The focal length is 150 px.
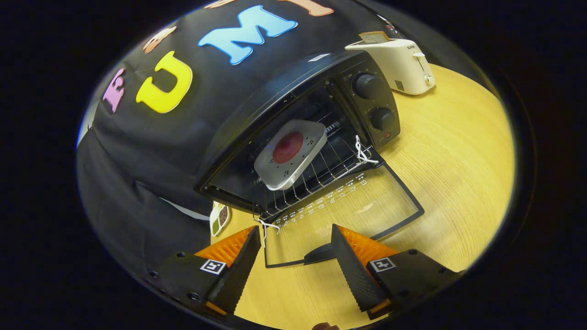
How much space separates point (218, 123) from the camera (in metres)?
0.559

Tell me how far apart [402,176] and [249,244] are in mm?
228

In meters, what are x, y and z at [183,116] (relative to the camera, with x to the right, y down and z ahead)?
(-0.522, -0.265, 0.478)

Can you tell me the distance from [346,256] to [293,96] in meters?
0.179

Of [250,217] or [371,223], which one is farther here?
[250,217]

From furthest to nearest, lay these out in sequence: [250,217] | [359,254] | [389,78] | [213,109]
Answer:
[213,109], [250,217], [389,78], [359,254]

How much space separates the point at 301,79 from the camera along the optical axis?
0.137m

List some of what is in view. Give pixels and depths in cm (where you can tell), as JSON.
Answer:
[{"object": "wire rack", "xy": [320, 176]}, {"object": "cream pop-up toaster", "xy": [399, 63]}, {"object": "white square plate", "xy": [290, 153], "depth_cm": 27.5}, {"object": "black toaster oven", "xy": [293, 119]}]

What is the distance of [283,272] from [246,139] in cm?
26.5

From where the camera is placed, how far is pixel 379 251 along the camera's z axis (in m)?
0.079

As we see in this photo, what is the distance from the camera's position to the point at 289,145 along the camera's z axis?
0.293 meters

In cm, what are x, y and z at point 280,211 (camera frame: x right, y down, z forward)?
(-3.2, 9.5, 26.4)

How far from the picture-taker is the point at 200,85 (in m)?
0.423

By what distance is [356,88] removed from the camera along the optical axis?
134mm

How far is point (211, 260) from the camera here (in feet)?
0.204

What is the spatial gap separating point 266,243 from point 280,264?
76 millimetres

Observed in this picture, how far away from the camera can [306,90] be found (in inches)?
5.37

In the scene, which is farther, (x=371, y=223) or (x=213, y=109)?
(x=213, y=109)
